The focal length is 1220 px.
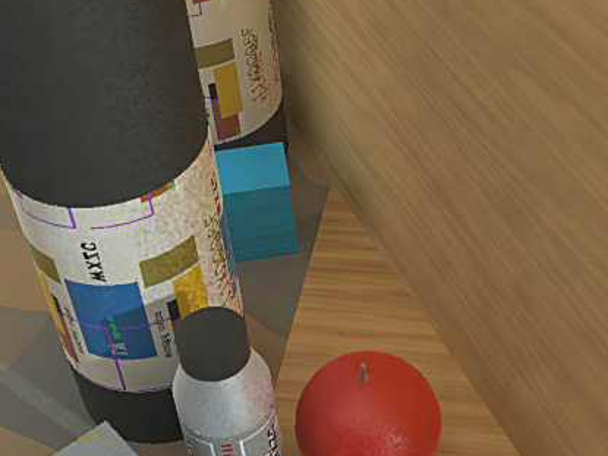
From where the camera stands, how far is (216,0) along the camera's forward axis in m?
0.630

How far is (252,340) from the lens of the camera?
634 mm

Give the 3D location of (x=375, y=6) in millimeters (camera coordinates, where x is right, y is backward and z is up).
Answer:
(32, -548, 99)

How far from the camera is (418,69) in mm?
524

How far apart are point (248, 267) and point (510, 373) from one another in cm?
18.5

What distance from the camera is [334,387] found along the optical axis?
0.529 metres

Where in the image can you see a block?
(257, 201)

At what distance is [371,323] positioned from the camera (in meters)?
0.634

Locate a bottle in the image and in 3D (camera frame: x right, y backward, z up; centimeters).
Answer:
[227, 415], at (-3.1, -50.5, -7.8)

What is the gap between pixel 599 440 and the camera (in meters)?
0.471

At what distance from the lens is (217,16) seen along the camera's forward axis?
25.04 inches

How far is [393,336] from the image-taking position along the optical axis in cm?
62.6

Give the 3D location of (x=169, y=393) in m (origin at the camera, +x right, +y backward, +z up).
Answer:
(-0.062, -0.567, -0.077)

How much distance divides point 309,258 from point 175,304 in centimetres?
15.5
